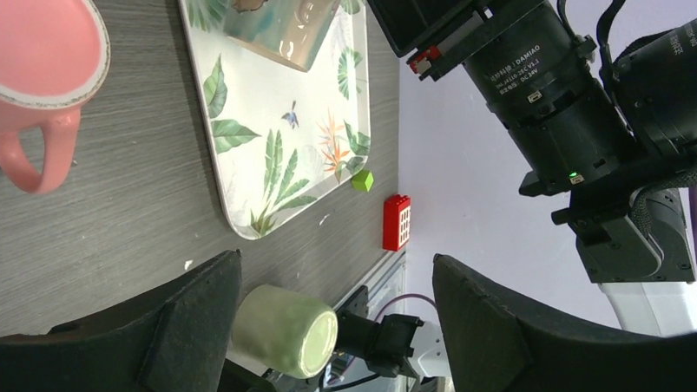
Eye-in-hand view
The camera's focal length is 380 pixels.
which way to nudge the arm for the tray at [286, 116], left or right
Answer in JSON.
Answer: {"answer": "left"}
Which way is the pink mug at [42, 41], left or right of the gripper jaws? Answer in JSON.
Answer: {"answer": "left"}
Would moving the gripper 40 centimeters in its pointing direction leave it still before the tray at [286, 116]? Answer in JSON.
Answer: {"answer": false}
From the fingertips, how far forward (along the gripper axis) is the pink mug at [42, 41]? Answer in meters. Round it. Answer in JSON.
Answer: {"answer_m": 0.06}
